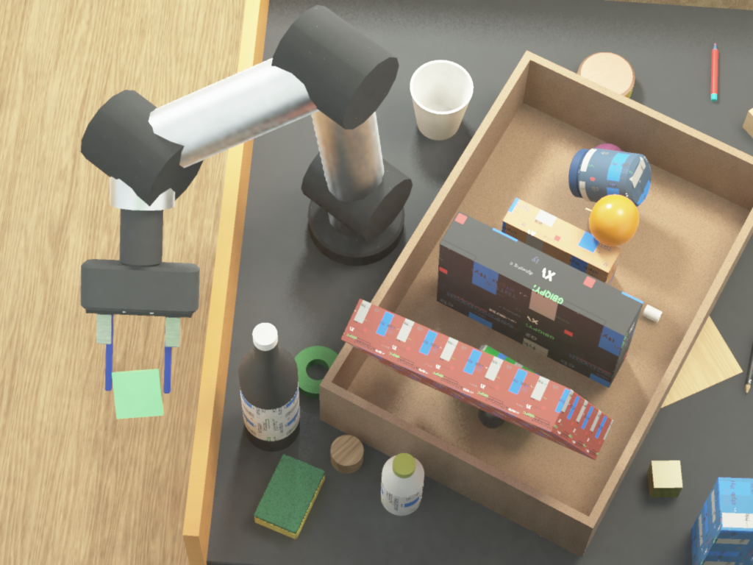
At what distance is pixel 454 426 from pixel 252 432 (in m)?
0.279

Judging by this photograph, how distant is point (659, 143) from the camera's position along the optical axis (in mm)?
2691

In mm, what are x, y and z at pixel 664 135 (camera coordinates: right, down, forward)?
(411, -209, 2668)

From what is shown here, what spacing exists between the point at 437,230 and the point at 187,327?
1.037 metres

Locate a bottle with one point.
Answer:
(402, 484)

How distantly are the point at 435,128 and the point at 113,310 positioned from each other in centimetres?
61.4

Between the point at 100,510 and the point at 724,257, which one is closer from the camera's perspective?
the point at 724,257

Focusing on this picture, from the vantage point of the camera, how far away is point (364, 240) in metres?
2.644

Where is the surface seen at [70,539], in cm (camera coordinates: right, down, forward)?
(-55.3, 46.4, 337.6)

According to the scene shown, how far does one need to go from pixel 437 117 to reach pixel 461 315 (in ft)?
0.947

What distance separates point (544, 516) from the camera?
2428 mm

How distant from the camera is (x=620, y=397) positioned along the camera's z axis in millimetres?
2581

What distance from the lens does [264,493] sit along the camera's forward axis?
2.483 meters

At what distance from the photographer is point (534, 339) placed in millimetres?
2576

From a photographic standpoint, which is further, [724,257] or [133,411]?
[724,257]

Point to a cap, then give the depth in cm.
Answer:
(652,313), 262.1 cm

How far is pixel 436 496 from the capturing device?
2.515 m

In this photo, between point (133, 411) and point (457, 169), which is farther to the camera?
point (457, 169)

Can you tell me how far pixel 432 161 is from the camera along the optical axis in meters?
2.744
